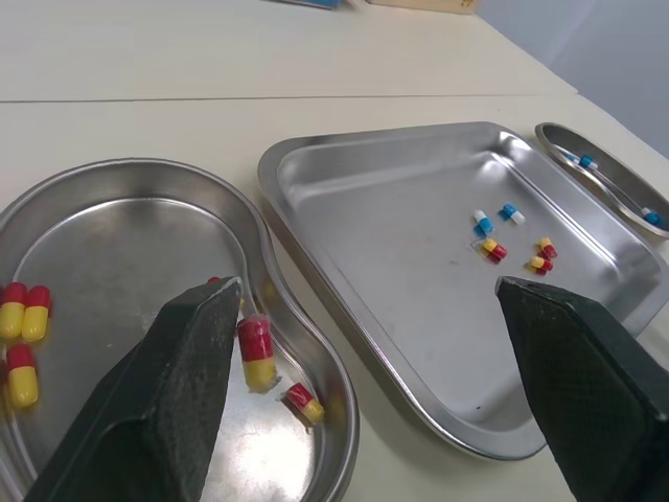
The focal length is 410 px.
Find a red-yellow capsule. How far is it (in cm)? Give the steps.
Pixel: (24, 392)
Edge pixels: (18, 344), (26, 407)
Apparent size = √((26 − 18)² + (407 − 344)²) = 64 px
Actual size ≈ 2.2 cm
Depth = focal length × actual size ÷ apparent size = 410 × 2.2 ÷ 64 = 14.1 cm
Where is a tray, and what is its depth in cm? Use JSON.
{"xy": [374, 206], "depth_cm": 28.2}
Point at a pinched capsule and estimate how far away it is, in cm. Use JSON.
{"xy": [252, 328], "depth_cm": 13.6}
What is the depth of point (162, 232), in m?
0.20
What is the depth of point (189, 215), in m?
0.21
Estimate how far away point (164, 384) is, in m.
0.06
